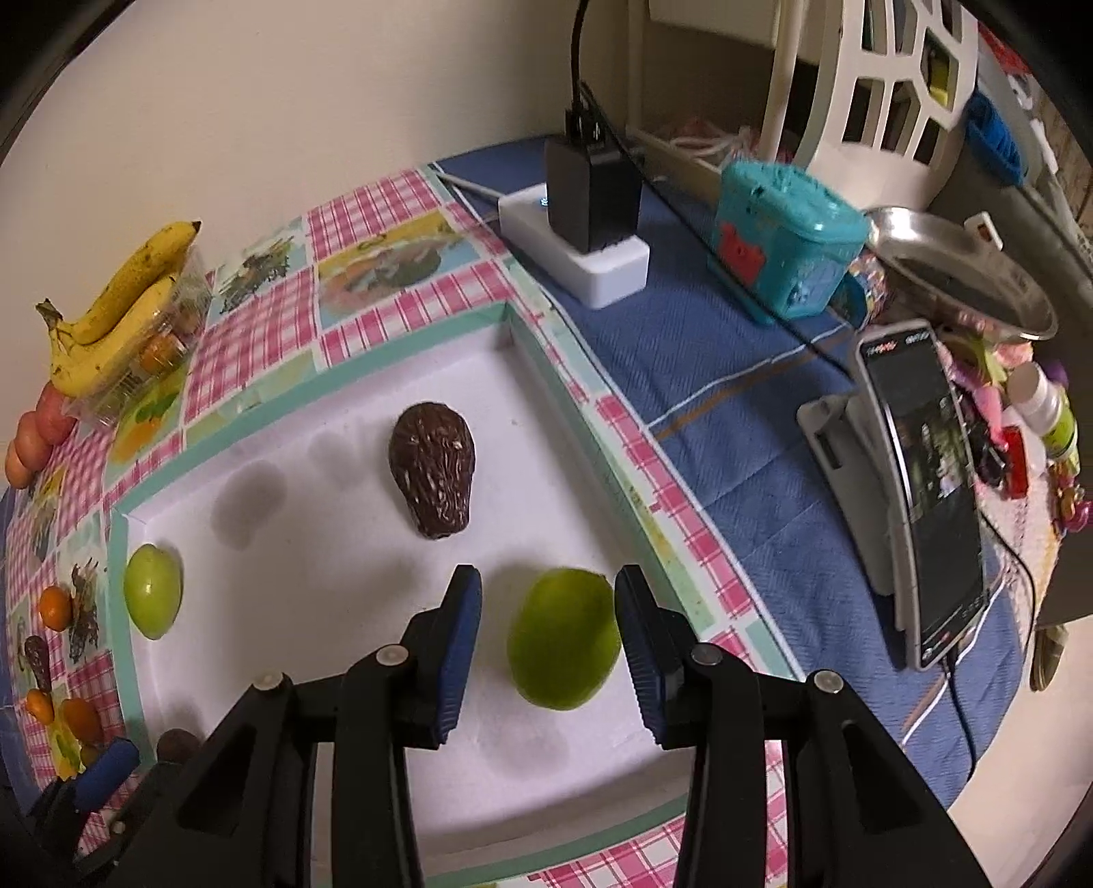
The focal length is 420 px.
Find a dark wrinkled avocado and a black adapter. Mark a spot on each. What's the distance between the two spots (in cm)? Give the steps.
Dark wrinkled avocado: pixel (430, 451), depth ≈ 16.0 cm
Black adapter: pixel (593, 189), depth ≈ 17.5 cm
Gap across the image ≈ 15.0 cm
Depth gap = 17.5 - 16.0 = 1.5 cm
Total distance = √(gap across the image² + depth gap²) = √(15.0² + 1.5²) = 15.1 cm
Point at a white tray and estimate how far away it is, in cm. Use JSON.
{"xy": [309, 568], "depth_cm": 17.2}
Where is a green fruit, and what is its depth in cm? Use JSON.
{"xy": [563, 636], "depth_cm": 12.5}
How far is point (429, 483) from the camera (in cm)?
16.0
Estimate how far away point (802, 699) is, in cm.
6.3
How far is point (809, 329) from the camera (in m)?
0.223
